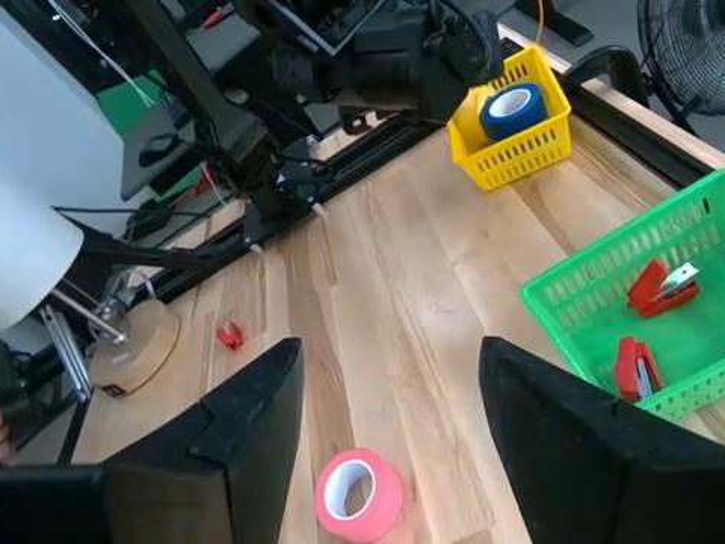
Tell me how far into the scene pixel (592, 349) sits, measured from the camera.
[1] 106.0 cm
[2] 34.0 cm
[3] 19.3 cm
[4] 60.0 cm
[2]
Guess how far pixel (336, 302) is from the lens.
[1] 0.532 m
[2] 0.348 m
[1]
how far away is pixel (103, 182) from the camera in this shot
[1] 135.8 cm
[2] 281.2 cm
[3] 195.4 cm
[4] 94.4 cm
[2]
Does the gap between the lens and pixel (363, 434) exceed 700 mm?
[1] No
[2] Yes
[1]
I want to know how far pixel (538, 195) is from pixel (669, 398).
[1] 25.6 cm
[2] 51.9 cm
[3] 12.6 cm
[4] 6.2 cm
[1]
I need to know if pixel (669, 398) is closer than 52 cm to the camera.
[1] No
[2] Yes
[2]
